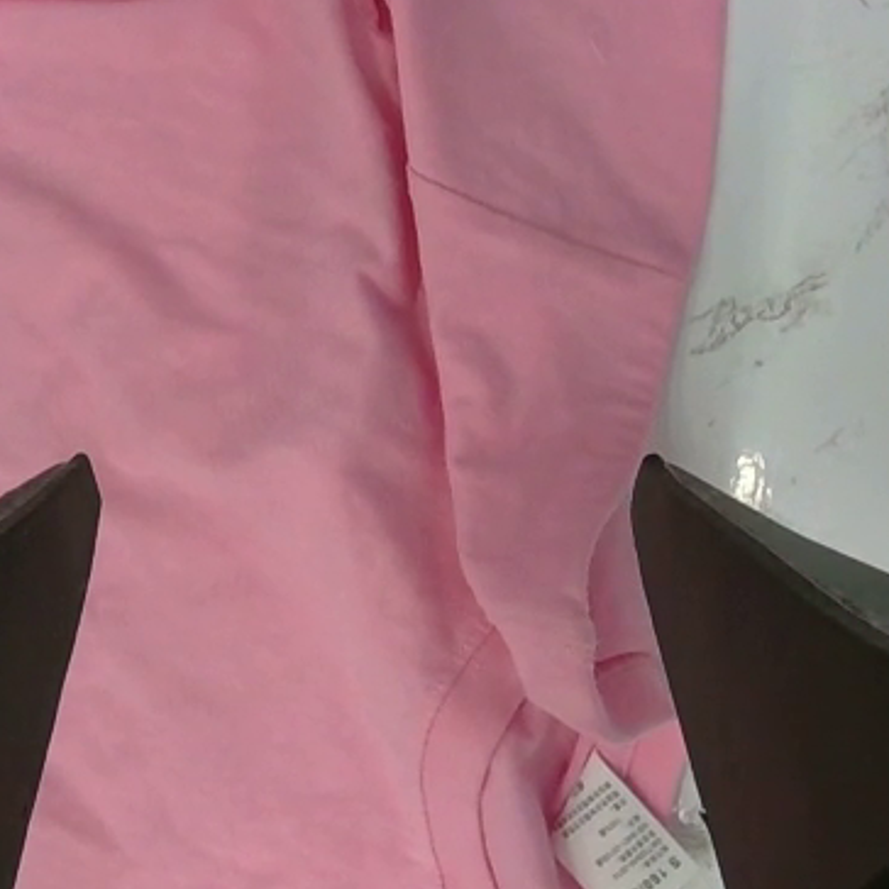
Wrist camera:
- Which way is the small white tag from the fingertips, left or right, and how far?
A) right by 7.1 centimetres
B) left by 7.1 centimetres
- A) right by 7.1 centimetres
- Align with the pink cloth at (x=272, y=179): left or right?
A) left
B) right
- A) left
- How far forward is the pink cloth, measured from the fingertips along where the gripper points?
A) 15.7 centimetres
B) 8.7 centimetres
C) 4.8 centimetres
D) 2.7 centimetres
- A) 15.7 centimetres
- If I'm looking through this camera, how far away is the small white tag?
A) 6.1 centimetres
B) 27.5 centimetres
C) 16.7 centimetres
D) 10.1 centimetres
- B) 27.5 centimetres
